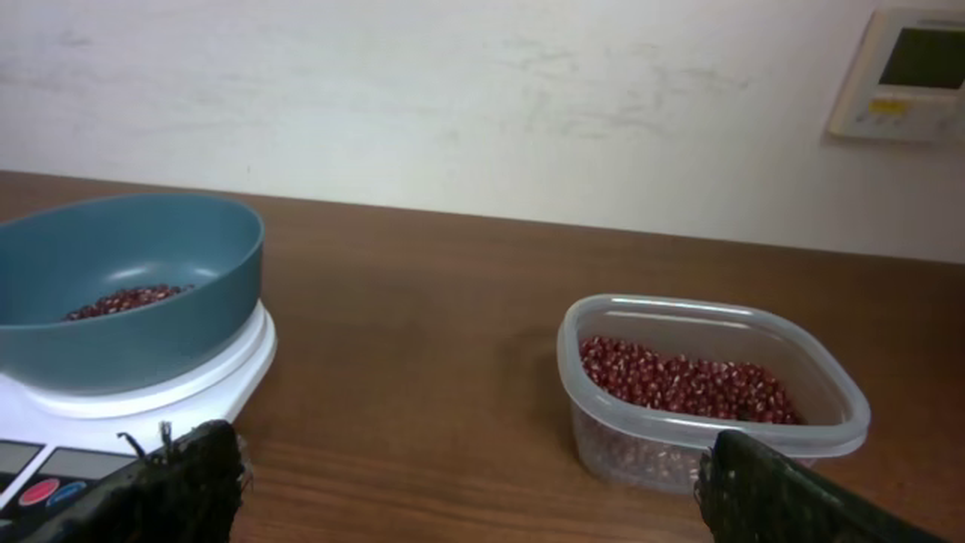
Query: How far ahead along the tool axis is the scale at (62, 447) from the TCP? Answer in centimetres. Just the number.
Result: 12.6
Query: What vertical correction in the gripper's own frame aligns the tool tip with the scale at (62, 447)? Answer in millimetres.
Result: 125 down
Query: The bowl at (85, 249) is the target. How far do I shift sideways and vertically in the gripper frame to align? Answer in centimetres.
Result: 28.1 left and 5.8 down
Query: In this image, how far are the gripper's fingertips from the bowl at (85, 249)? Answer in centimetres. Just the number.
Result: 37.7
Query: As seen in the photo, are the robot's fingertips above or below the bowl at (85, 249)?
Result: below
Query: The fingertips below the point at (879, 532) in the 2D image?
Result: no
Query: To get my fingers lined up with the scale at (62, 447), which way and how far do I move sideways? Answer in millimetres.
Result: 226 left
